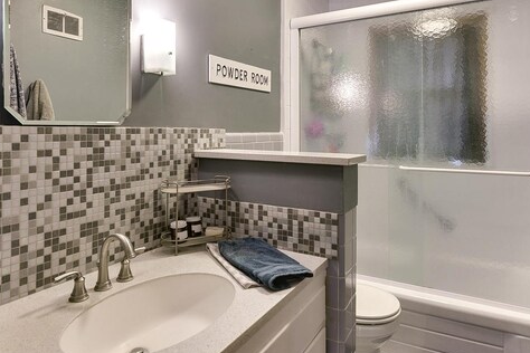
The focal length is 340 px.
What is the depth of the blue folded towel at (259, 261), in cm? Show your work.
Opposite edges: (224, 239), (295, 285)
Physical size ≈ 25.8 cm
Apparent size = √((295 − 224)² + (285 − 239)²) = 85 px
Distance = focal length × physical size / apparent size = 340 × 25.8 / 85 = 103.2 cm
